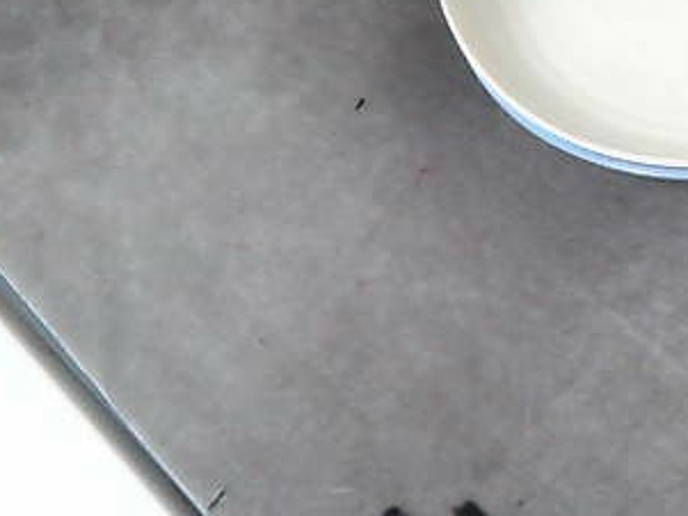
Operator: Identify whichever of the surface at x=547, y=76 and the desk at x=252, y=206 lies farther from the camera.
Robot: Between the surface at x=547, y=76 and the desk at x=252, y=206, the one lying at greater depth is the desk at x=252, y=206.
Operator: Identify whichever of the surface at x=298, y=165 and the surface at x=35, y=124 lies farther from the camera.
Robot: Between the surface at x=298, y=165 and the surface at x=35, y=124, the one lying at greater depth is the surface at x=35, y=124.
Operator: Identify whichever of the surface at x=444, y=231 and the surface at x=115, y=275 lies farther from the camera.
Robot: Between the surface at x=444, y=231 and the surface at x=115, y=275, the one lying at greater depth is the surface at x=115, y=275.
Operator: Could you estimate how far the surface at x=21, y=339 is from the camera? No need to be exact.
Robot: The surface at x=21, y=339 is at a depth of 43 centimeters.
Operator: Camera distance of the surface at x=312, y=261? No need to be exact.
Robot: The distance from the camera to the surface at x=312, y=261 is 38 centimeters.
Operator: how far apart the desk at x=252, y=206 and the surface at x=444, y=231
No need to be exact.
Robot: The distance separating the desk at x=252, y=206 and the surface at x=444, y=231 is roughly 8 centimeters.
